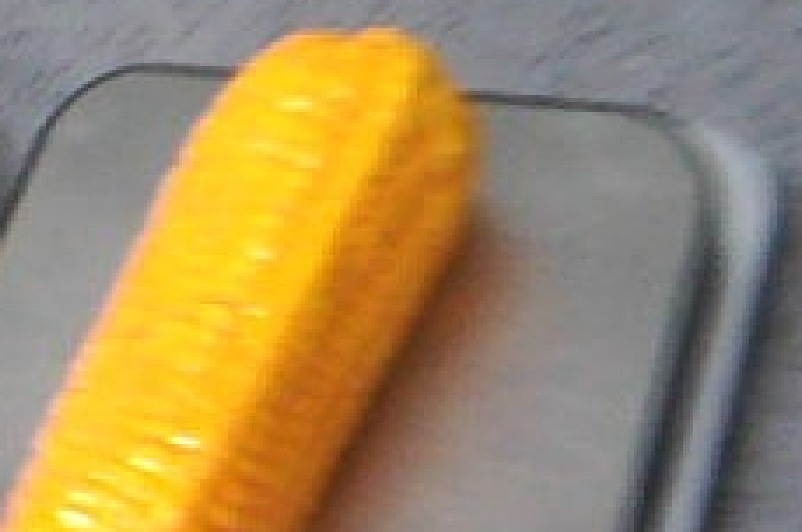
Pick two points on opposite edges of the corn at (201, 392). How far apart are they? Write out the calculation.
Physical span ≈ 4.6 cm
Endpoints: (91, 333), (335, 463)
Span in the image = √((335 - 91)² + (463 - 333)²) = 276 px
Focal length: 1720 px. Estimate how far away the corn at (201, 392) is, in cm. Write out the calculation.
Depth = focal length · physical span / span in the image = 1720 · 4.6 / 276 = 28.7 cm
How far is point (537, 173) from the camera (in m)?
0.314
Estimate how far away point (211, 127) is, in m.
0.294
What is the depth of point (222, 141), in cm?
29.1
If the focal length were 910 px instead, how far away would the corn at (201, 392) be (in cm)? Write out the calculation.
Depth = focal length · physical span / span in the image = 910 · 4.6 / 276 = 15.2 cm
